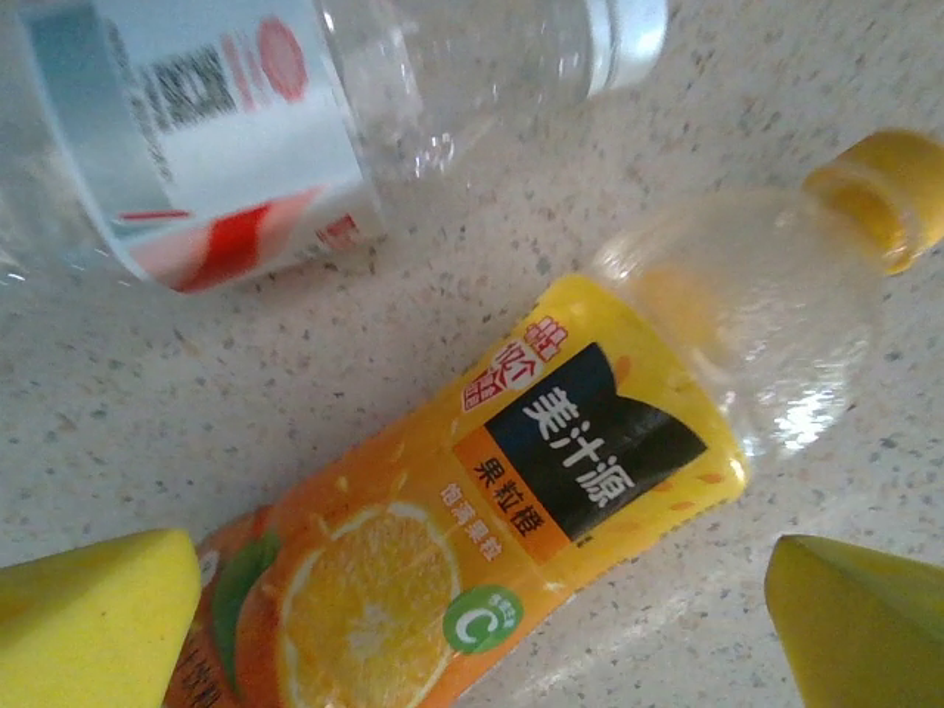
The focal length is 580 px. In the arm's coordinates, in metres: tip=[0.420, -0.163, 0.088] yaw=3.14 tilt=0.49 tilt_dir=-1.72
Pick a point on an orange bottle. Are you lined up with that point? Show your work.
Orange bottle: at (487, 516)
Spot straight below the gripper: (474, 536)
Error right in the picture ≈ 0.002 m
Error up in the picture ≈ 0.003 m
Picture right, in the arm's axes = (cos(yaw), sin(yaw)) = (cos(3.14), sin(3.14)) = (-1.000, 0.002)
Picture up, in the arm's axes = (-sin(yaw), cos(yaw)) = (-0.002, -1.000)
Move = error right · picture right + error up · picture up = 0.002 · (-1.000, 0.002) + 0.003 · (-0.002, -1.000) = (-0.002, -0.003) m
Goal = tip + move = (0.420, -0.163) + (-0.002, -0.003) = (0.418, -0.166) m
Length of the move = √((-0.002)² + (-0.003)²) = 0.004 m
Lined up (within 0.02 m)? 0.004 < 0.02, so yes
